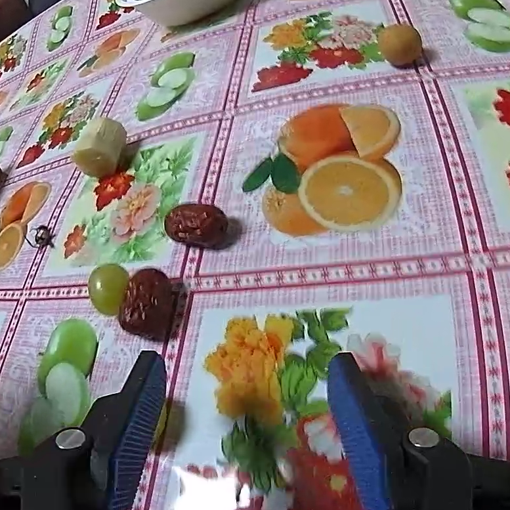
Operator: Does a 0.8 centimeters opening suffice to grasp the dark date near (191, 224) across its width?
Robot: No
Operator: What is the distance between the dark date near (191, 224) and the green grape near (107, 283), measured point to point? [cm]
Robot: 4.7 centimeters
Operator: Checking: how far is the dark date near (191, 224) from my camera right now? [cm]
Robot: 18.1 centimeters
